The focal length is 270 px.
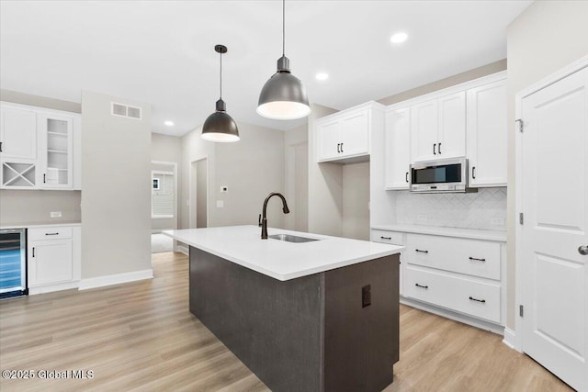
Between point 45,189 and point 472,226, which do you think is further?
point 45,189

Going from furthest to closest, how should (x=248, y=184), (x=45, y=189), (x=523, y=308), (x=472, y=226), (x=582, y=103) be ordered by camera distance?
(x=248, y=184) > (x=45, y=189) > (x=472, y=226) > (x=523, y=308) > (x=582, y=103)

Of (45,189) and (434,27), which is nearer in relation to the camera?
(434,27)

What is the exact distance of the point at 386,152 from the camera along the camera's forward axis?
12.1 feet

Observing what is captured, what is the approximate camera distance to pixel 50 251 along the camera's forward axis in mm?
3635

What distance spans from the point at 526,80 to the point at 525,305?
181cm

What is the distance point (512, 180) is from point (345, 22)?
6.44ft

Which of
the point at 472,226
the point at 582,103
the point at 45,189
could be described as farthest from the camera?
the point at 45,189

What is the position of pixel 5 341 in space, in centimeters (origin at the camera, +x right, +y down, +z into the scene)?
(-254, 128, 240)

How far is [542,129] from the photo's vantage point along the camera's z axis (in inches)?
80.2

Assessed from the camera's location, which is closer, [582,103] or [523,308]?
[582,103]

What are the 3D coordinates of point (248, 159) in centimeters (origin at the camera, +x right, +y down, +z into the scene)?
(-91, -74, 546)

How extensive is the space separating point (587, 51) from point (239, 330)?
119 inches

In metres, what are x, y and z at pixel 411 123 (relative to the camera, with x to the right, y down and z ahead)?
(1.46, -0.91, 3.40)

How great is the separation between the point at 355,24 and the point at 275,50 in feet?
2.69

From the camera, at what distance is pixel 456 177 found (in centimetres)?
295

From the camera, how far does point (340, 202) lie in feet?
15.4

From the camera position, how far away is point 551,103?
77.0 inches

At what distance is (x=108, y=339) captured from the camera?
2.42 metres

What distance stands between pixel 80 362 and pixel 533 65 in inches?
165

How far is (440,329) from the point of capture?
8.56ft

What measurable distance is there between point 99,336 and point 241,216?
3145 millimetres

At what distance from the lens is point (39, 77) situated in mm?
3379
